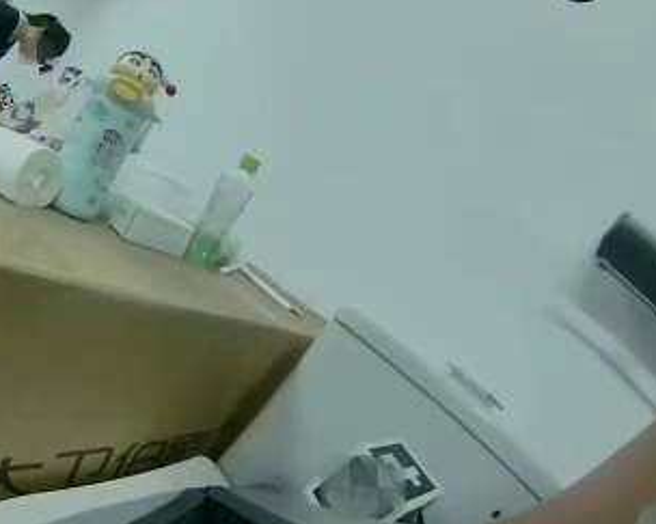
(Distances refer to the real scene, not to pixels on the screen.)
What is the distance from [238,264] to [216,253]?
0.478 feet

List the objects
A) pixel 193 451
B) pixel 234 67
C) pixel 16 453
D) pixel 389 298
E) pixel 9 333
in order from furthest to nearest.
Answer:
pixel 234 67
pixel 389 298
pixel 193 451
pixel 16 453
pixel 9 333

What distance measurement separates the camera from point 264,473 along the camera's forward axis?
387 mm

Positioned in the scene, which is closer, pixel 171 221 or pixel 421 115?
pixel 171 221

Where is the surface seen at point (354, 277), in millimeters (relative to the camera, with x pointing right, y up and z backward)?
(56, -31, -707)

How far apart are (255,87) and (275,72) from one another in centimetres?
7.4

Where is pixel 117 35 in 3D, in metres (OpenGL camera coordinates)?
(-1.171, 1.552, -1.657)

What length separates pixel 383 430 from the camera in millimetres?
363

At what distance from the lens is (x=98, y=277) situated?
0.19 m

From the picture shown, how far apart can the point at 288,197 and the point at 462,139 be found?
40.5cm

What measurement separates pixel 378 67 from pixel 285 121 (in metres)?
0.27

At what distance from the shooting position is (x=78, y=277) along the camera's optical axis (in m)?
0.16

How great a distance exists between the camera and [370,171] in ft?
2.50

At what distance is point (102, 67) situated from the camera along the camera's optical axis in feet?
5.27

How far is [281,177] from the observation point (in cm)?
84.6

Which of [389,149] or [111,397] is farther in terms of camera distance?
[389,149]

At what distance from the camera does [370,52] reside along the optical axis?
2.791 feet

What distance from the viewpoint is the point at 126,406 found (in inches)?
9.72

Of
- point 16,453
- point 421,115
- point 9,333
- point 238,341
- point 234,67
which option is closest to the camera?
point 9,333

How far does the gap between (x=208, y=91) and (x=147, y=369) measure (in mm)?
1111

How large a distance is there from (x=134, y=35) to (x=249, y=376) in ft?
6.82

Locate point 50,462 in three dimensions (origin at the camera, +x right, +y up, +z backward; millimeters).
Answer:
(-253, -192, -194)

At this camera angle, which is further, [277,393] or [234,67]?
[234,67]
